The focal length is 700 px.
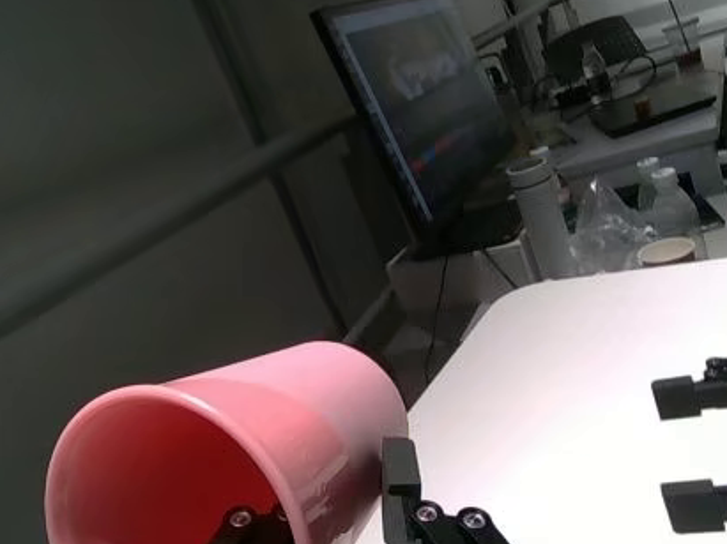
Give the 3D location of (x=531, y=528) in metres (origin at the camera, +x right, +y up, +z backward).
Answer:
(0.106, -0.163, -0.447)

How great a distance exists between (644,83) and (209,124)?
1223 mm

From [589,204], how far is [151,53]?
2.501ft

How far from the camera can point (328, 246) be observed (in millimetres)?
1470

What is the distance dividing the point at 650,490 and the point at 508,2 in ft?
9.729

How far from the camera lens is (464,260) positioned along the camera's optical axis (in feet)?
4.067

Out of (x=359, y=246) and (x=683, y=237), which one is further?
(x=359, y=246)

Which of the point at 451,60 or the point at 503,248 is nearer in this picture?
the point at 503,248

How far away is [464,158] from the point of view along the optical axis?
125.5cm

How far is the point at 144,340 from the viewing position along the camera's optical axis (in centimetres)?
102.0

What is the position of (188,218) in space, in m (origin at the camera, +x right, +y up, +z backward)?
(-0.225, 0.069, -0.875)

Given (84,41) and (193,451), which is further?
(84,41)

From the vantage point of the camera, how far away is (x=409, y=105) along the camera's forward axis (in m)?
1.119

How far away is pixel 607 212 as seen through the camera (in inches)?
43.29

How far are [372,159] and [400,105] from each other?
0.332m

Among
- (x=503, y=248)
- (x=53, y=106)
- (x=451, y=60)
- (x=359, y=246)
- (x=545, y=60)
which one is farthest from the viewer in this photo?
(x=545, y=60)

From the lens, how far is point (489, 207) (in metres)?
1.386

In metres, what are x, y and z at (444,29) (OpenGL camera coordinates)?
(0.164, 0.496, -1.421)

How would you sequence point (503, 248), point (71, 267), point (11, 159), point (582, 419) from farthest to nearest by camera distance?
1. point (503, 248)
2. point (11, 159)
3. point (71, 267)
4. point (582, 419)

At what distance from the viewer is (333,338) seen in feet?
4.776

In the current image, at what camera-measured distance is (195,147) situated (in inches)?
47.23

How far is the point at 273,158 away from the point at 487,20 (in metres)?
2.020

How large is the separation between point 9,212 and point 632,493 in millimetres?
790
